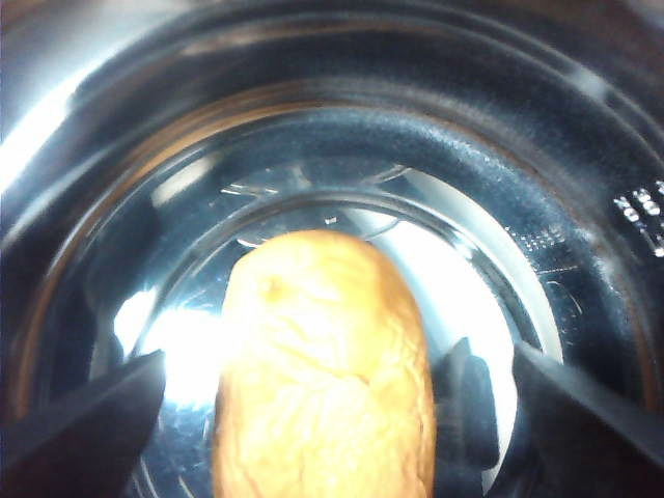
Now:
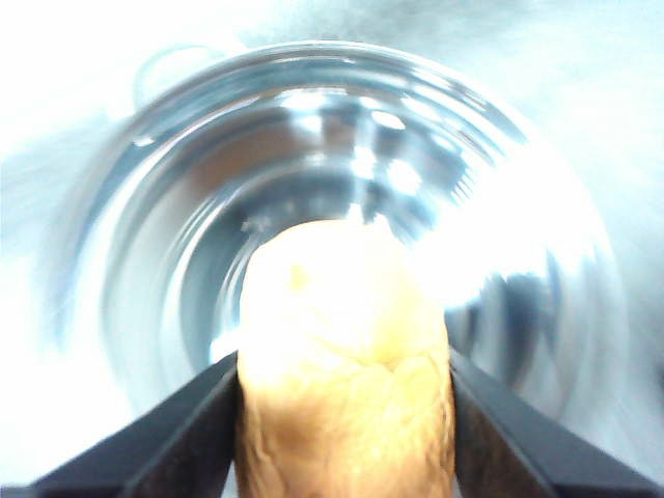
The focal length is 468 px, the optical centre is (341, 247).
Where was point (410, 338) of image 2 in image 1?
moved
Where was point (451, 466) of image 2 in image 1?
moved
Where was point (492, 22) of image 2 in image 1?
out of view
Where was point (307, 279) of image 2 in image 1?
moved
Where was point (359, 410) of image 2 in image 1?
moved
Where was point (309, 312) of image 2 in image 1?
moved
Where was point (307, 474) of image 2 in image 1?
moved
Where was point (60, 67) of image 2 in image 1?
out of view
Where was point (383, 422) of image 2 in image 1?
moved
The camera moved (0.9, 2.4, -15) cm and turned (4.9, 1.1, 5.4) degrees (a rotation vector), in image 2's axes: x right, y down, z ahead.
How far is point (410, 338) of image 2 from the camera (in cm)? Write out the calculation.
Same point in image 1: it moved, so can't triangulate
Depth ≈ 10.3 cm
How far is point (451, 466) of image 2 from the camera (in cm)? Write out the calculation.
Same point in image 1: it moved, so can't triangulate
Depth ≈ 9.9 cm
